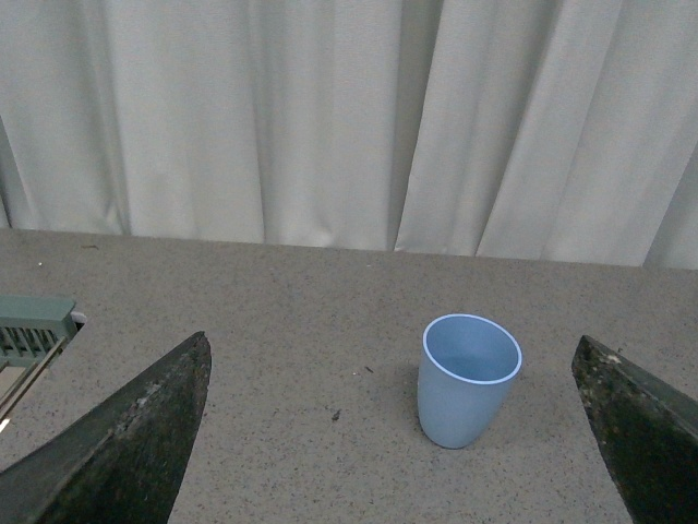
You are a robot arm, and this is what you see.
The distance between the lens and the surface at (195, 352) is 3.6 inches.
Between the surface at (388, 235) and the surface at (247, 97), the lens is nearest to the surface at (247, 97).
Of the surface at (345, 241) and the surface at (382, 115), the shallower in depth is the surface at (382, 115).
Looking through the camera, the surface at (259, 144) is about 23.4 inches away.
The 3D distance between the surface at (247, 97) and the surface at (195, 352) comes to 20.6 inches.
The direct distance between the surface at (382, 115) and the surface at (259, 144) works out to 6.8 inches.
